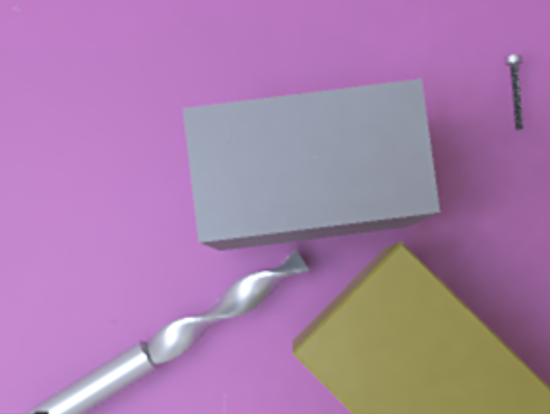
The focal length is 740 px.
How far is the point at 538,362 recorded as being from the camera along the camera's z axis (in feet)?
0.83

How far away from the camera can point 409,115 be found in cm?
20.6

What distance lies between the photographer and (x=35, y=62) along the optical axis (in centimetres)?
26.8

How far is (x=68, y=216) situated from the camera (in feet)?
0.86

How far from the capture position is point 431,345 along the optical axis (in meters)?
0.21

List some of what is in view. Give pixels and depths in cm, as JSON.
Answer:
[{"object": "bolt", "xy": [516, 86], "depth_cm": 25.9}, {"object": "box", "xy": [445, 400], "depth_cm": 21.0}, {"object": "block", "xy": [311, 166], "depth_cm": 20.5}]
